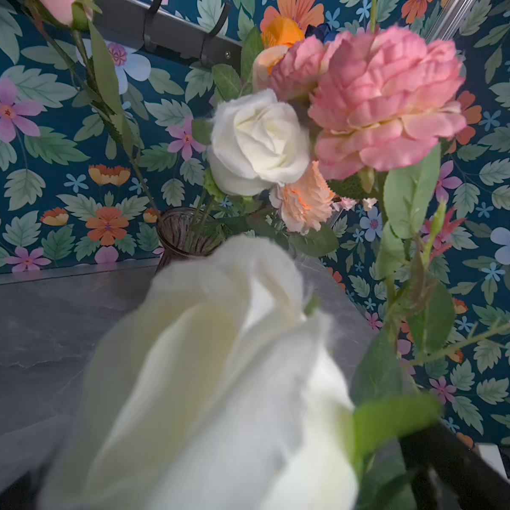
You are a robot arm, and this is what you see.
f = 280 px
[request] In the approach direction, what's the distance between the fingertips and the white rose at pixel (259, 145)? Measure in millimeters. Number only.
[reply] 84
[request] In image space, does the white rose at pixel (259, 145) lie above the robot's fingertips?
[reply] yes
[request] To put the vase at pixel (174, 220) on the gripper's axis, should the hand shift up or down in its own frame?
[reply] down
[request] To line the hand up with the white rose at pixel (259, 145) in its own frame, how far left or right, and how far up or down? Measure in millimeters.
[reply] 1 left, 71 up
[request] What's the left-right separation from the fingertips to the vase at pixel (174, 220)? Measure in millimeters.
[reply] 119 left
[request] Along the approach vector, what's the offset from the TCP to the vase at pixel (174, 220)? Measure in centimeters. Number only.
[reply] 31.2
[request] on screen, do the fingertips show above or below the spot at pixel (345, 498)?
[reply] above
